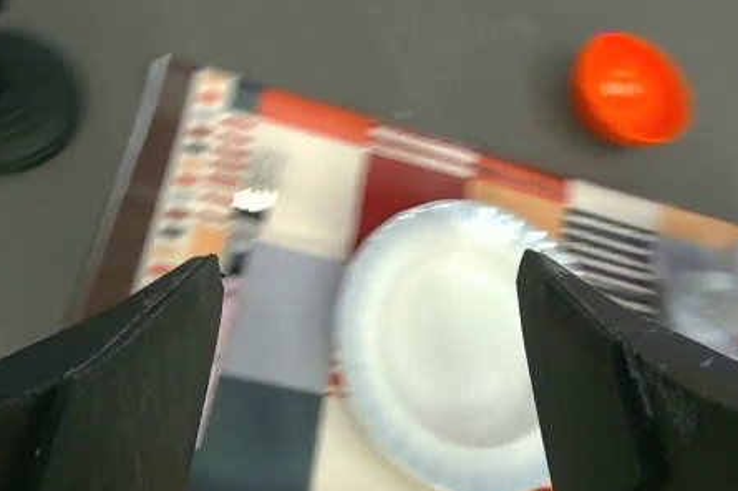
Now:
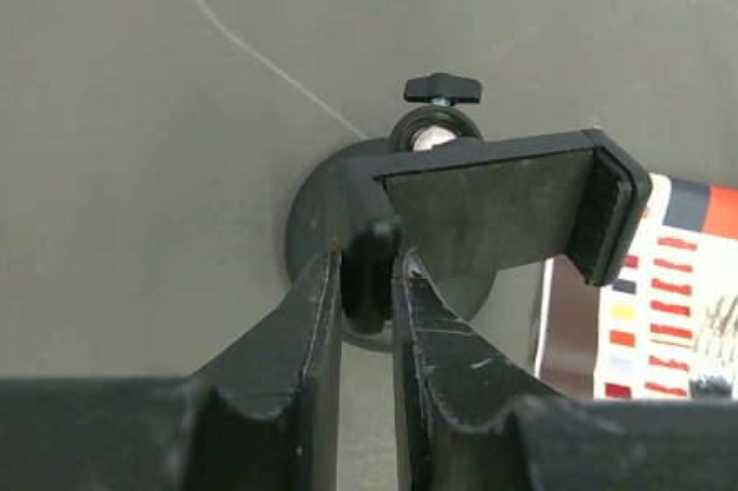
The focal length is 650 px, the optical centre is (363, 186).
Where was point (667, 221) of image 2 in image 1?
[233, 107]
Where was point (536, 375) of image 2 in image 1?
[115, 200]
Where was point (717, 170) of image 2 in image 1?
[279, 84]
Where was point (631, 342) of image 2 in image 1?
[191, 185]
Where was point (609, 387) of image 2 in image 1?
[169, 212]
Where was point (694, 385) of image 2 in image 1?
[233, 213]
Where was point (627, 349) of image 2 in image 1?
[187, 189]
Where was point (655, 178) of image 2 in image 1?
[225, 79]
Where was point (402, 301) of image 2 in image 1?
on the gripper
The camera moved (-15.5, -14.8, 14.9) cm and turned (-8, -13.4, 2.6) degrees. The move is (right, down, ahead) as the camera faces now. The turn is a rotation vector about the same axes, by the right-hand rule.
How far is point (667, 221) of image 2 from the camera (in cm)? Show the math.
Match in image 1: (233, 107)
Lens distortion: small
With the camera's turn undone = (233, 107) rotated by (8, 13.4, -2.6) degrees = (380, 17)
Parallax in x = 380 - 667 = -287 px
Pixels from centre = 380 - 363 = 17 px
Depth = (focal length * move right - pixels from centre * move ahead) / parallax = (650 * (-15.5) - 17 * 14.9) / (-287) = (-10075 - 253.3) / (-287) = -10328.3 / (-287) = 36.0 cm
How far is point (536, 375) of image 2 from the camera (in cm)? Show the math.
Match in image 1: (115, 200)
Lens distortion: small
With the camera's turn undone = (115, 200) rotated by (8, 13.4, -2.6) degrees = (276, 118)
Parallax in x = 276 - 536 = -260 px
Pixels from centre = 276 - 363 = -87 px
Depth = (focal length * move right - pixels from centre * move ahead) / parallax = (650 * (-15.5) - (-87) * 14.9) / (-260) = (-10075 - (-1296.3)) / (-260) = -8778.7 / (-260) = 33.8 cm
